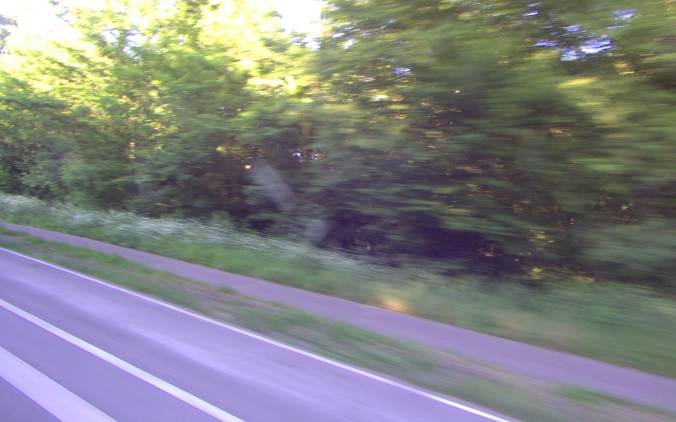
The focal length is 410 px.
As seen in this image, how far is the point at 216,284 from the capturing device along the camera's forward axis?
9.83 metres

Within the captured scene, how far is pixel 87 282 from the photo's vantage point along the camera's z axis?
785 cm

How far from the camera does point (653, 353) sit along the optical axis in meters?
6.37

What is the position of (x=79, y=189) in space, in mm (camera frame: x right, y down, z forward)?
(-11629, -894, 19444)

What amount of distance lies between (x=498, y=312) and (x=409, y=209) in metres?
2.86

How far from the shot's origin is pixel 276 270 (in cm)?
1087

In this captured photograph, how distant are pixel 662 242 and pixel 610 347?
248 centimetres

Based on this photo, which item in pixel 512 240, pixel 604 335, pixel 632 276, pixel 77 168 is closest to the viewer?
pixel 604 335

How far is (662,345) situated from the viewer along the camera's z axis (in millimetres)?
6380

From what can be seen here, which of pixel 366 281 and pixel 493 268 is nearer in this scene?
pixel 366 281

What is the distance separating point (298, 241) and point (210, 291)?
16.9 ft

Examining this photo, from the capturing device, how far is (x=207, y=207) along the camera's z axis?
16430 mm

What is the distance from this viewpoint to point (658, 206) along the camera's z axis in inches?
450

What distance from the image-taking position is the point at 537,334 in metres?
7.24

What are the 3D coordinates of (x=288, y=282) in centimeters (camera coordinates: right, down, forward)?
(-126, 177, 1066)

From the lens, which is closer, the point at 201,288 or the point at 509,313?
the point at 509,313

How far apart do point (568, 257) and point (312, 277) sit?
995cm

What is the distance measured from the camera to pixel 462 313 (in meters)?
8.14

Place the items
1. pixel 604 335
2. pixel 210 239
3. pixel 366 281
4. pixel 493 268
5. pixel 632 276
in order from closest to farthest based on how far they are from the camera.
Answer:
pixel 604 335 → pixel 632 276 → pixel 366 281 → pixel 493 268 → pixel 210 239

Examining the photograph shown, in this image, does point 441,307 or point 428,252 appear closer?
point 441,307

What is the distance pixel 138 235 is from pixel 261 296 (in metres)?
8.30

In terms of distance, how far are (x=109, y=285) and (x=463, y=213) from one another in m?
7.24

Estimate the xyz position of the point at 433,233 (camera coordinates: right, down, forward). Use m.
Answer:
(2.73, 0.63, 11.51)
